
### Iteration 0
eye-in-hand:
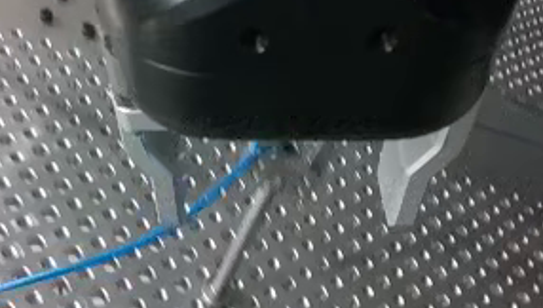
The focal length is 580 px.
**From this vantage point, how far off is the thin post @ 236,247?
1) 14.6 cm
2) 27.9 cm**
2)


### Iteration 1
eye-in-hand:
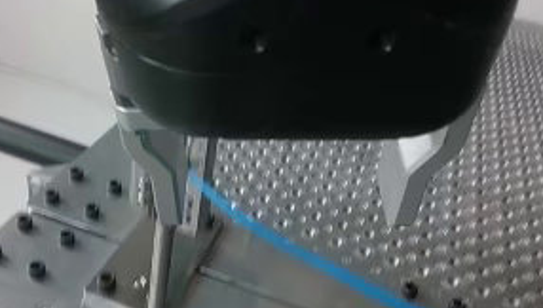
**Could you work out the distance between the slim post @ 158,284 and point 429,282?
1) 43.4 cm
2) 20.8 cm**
2)


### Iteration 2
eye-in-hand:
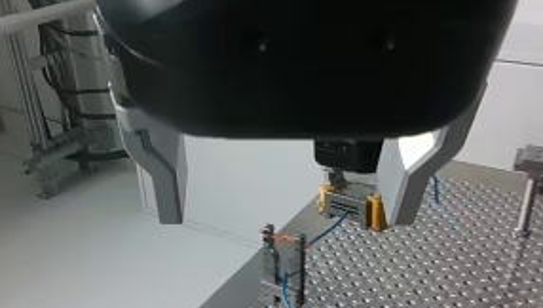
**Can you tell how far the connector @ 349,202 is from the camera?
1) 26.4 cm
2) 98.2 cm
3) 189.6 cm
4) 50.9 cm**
4)

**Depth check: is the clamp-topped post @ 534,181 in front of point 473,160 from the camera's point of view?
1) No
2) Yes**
2)

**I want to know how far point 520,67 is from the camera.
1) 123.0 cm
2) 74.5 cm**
1)

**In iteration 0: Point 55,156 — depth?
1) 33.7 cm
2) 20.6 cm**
1)

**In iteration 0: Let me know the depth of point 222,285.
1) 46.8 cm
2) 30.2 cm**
2)

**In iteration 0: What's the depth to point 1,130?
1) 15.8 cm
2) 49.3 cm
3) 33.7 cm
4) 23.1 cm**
3)

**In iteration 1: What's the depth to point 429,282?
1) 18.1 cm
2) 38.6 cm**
2)

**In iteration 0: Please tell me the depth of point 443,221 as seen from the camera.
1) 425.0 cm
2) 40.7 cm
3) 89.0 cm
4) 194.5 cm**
2)

